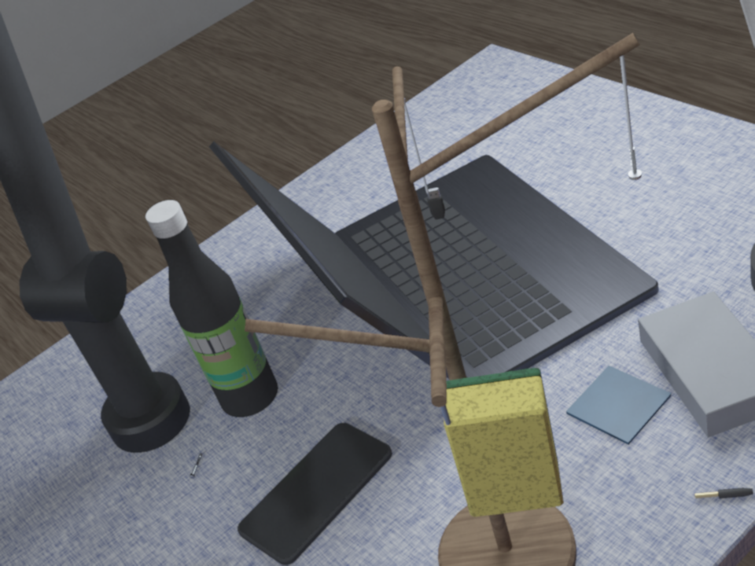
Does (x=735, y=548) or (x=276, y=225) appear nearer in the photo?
(x=735, y=548)

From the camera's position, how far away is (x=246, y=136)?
2996mm

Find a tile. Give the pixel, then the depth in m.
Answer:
[618, 404], 0.901 m

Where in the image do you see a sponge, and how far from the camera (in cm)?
(503, 442), 59.4 cm

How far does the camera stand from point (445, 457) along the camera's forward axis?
0.908m

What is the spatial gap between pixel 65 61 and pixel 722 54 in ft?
6.572

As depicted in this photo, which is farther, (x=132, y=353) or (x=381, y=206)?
(x=381, y=206)

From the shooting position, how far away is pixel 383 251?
112.5cm

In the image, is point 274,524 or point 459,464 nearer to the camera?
point 459,464

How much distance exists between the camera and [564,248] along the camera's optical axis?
1058 mm

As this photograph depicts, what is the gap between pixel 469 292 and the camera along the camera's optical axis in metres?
1.042

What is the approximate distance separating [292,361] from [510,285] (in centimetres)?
23.1

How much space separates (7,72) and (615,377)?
1.859 feet

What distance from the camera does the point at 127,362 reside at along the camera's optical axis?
37.55 inches

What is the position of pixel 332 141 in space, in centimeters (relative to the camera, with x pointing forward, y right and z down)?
(286.3, -12.4, -39.0)

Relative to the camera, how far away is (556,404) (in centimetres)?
92.3

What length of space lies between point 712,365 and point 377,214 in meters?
0.442

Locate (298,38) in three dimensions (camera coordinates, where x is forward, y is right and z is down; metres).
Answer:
(3.389, -0.257, -0.797)

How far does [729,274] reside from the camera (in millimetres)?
991
